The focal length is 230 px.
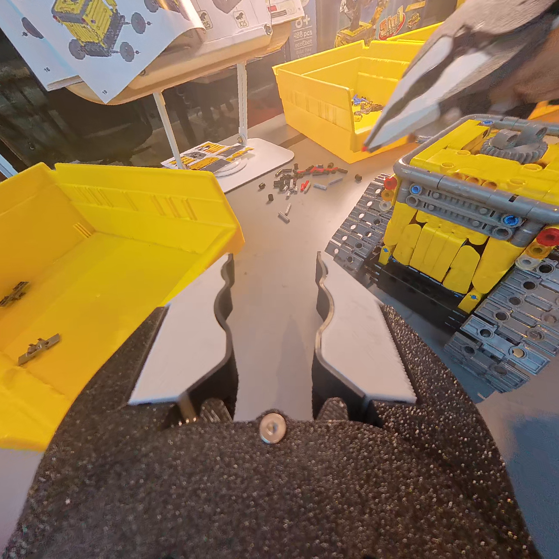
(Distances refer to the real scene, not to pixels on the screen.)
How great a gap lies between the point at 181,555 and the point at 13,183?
425mm

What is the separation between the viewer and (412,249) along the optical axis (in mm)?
168

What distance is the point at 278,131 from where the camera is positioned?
0.530 metres

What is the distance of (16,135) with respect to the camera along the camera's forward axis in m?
1.714

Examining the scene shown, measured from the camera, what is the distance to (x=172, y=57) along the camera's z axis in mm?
271

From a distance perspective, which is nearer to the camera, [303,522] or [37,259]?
[303,522]

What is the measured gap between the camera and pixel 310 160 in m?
0.412

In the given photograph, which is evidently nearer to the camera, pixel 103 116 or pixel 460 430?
pixel 460 430

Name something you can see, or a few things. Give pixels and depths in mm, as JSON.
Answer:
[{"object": "yellow bin", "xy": [100, 266], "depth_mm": 311}]

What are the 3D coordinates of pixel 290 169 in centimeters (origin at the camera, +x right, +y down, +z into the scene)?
(1.8, -18.6, 39.7)

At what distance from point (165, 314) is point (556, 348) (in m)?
0.193

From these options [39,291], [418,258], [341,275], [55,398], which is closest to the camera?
[341,275]

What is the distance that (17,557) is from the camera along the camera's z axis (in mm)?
40

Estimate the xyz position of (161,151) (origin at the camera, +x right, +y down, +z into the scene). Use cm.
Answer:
(-109.4, -118.6, 217.3)

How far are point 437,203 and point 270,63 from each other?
0.639 m

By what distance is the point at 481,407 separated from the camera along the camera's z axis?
0.154 meters

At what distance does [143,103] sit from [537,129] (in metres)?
2.441

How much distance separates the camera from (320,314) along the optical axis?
0.127 meters
